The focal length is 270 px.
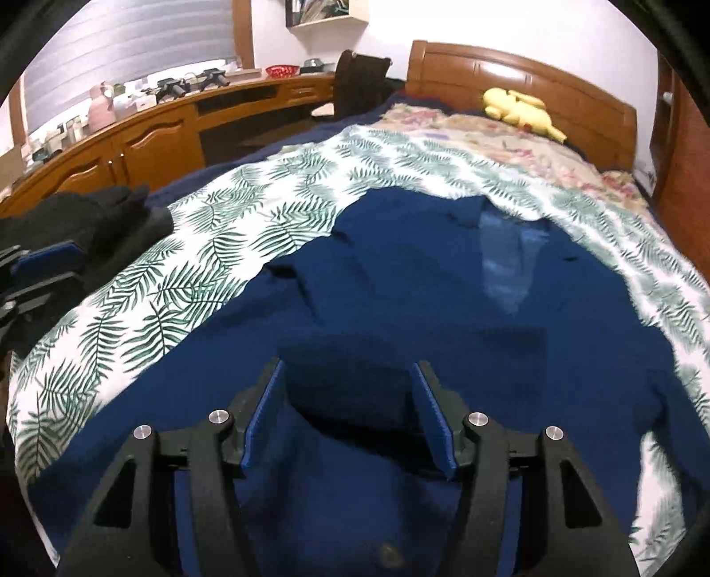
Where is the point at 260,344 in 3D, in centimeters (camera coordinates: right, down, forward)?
(-7.0, 4.0, 20.8)

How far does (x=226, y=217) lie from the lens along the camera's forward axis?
0.40 meters

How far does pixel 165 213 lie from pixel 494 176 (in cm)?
70.6

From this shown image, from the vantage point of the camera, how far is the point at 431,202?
0.40 metres

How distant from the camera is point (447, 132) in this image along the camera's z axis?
3.068ft

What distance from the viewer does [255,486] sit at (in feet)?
0.41

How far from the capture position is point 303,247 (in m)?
0.28

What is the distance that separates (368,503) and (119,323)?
317 millimetres

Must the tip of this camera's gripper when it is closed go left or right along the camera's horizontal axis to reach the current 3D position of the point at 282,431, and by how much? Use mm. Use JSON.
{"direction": "left", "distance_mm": 43}

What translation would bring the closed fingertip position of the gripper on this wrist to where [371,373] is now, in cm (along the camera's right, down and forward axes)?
(1.2, 0.8, 2.2)

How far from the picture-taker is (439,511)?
0.12 m

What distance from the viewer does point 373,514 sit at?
124 mm

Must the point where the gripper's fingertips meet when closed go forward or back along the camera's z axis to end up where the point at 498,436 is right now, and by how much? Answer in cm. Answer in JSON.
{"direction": "back", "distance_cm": 6.7}

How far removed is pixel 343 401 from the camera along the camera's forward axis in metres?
0.15

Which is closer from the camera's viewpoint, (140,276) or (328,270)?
(328,270)

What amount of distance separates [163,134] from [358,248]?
108.0cm

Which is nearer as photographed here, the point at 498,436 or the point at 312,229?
the point at 498,436

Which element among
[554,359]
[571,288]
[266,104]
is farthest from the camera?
[266,104]

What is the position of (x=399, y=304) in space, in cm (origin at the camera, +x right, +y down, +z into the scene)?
(4.3, 0.8, 22.8)

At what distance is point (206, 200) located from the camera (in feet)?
1.52

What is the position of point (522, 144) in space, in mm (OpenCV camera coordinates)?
(769, -661, 898)

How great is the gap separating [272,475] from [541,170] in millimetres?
1075

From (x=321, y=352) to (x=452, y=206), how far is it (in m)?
0.34

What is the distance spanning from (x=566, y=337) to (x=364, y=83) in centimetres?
134.7

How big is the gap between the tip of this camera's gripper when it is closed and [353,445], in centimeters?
6.7

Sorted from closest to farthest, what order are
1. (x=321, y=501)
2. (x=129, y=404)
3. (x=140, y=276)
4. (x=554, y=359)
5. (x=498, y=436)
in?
(x=498, y=436) < (x=321, y=501) < (x=129, y=404) < (x=554, y=359) < (x=140, y=276)

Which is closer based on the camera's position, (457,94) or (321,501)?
(321,501)
